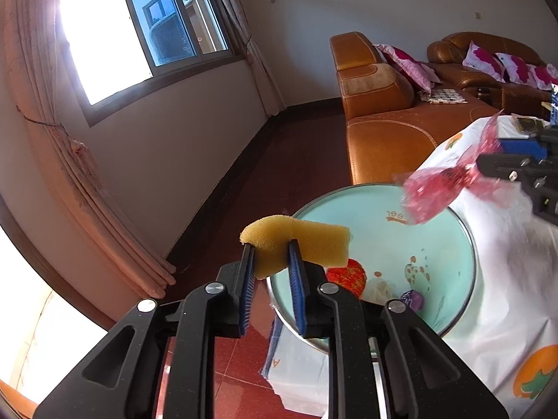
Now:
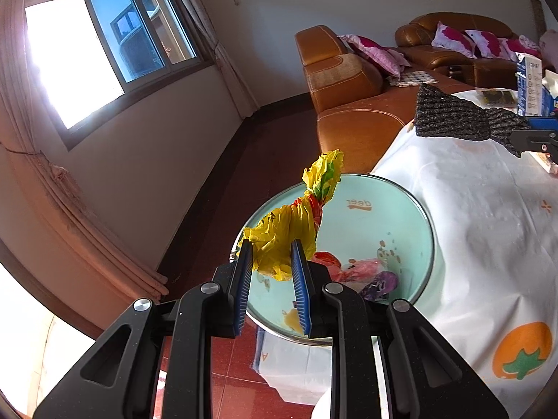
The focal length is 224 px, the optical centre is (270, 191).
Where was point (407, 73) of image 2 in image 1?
[438, 90]
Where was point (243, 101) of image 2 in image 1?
[271, 99]
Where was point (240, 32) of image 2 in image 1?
[273, 30]
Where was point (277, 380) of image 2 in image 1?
[284, 388]
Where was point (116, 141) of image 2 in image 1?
[140, 124]
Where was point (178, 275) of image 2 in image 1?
[186, 265]
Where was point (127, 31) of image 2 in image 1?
[158, 17]
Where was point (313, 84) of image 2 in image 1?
[346, 89]
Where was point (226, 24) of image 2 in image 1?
[260, 21]
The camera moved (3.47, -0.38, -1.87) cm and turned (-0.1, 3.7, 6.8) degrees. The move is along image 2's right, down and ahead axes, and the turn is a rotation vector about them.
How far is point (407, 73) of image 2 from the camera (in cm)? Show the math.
Match in image 1: (438, 90)
Lens distortion: too large to triangulate
Estimated depth ≈ 119.0 cm
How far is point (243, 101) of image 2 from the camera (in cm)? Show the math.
Match in image 1: (271, 99)
Lens distortion: small
With the camera's turn undone = (271, 99) rotated by (0.1, -3.7, -6.8) degrees = (246, 100)
Disparity in x = 246 - 243 = 3 px, too small to triangulate
Estimated depth ≈ 235.9 cm
